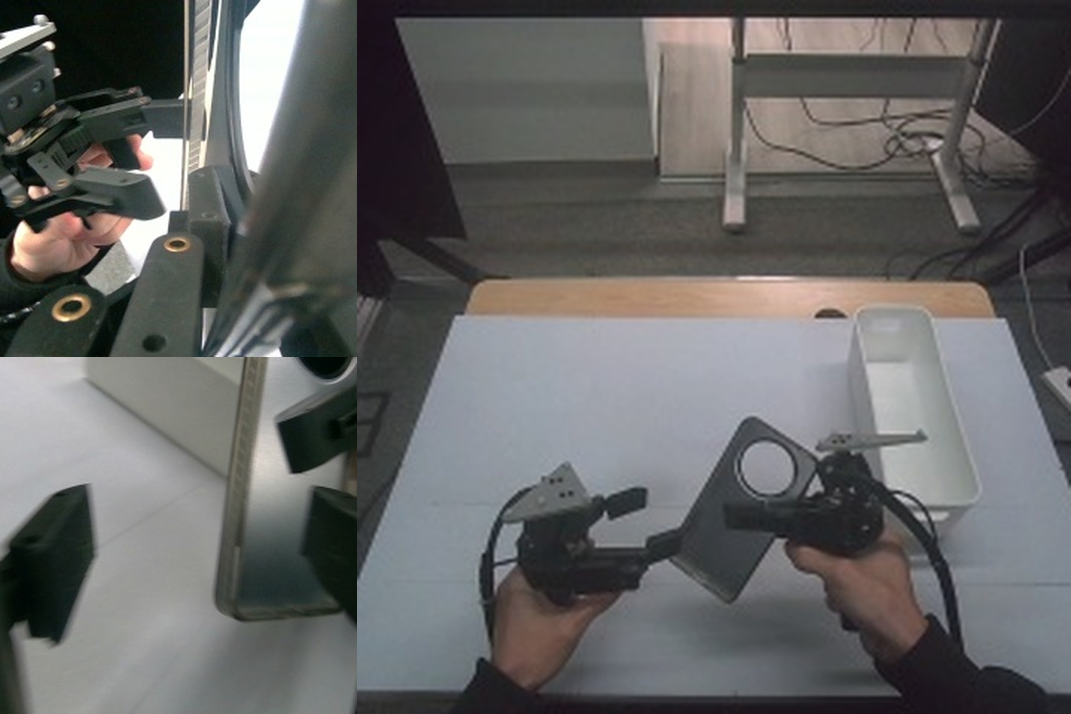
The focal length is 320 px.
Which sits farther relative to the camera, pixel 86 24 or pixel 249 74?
pixel 86 24

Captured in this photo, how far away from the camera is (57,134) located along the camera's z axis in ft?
0.66

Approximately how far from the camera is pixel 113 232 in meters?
0.24

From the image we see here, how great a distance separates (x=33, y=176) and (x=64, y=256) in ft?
0.27

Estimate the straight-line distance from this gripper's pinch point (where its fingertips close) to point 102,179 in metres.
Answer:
0.07

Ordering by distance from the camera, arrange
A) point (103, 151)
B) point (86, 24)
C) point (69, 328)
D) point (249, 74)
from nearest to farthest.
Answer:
1. point (69, 328)
2. point (103, 151)
3. point (249, 74)
4. point (86, 24)

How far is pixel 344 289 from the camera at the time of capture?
5.9cm

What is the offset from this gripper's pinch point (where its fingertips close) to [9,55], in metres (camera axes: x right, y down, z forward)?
(-0.106, -0.073, 0.068)

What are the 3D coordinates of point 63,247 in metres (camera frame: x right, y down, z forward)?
(-0.083, 0.050, 0.238)

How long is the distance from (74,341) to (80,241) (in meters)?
0.21

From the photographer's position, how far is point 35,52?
0.603ft

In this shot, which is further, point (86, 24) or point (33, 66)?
point (86, 24)

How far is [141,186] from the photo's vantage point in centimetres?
15.9

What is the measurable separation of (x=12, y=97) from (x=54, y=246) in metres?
0.11

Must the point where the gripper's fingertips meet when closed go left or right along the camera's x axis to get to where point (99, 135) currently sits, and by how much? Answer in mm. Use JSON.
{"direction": "left", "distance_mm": 66}

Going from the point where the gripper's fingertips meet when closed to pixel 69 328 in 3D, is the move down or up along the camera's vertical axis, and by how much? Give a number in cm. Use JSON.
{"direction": "down", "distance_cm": 1.9}

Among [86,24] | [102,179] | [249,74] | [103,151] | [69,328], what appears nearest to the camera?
[69,328]

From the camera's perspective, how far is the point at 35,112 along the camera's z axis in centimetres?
19.3

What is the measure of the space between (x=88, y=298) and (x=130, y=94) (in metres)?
0.19

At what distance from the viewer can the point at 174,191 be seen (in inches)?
14.61

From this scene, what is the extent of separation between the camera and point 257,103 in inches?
13.87

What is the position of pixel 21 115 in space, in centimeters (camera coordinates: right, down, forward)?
(-8.9, -3.6, 18.6)

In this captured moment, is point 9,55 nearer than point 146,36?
Yes

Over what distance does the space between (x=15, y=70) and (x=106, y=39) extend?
0.76 metres

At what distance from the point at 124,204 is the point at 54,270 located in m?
0.13

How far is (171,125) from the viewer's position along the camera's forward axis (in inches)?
8.45

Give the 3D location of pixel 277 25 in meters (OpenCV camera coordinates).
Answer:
(0.128, -0.197, 0.410)
